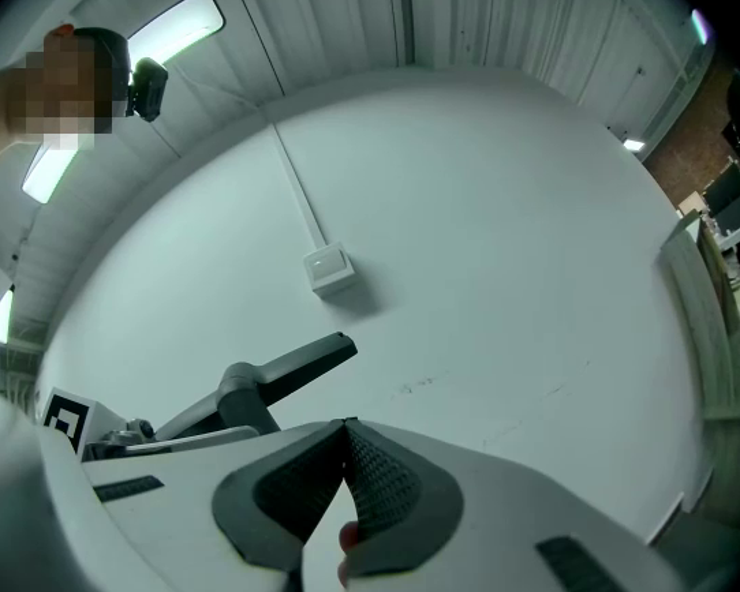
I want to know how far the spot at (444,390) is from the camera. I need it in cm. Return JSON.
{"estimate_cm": 33.4}
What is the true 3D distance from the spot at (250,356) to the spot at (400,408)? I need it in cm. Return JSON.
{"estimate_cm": 32.1}
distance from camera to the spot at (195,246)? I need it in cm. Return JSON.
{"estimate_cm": 51.5}
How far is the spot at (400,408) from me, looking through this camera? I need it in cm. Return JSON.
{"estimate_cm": 33.0}
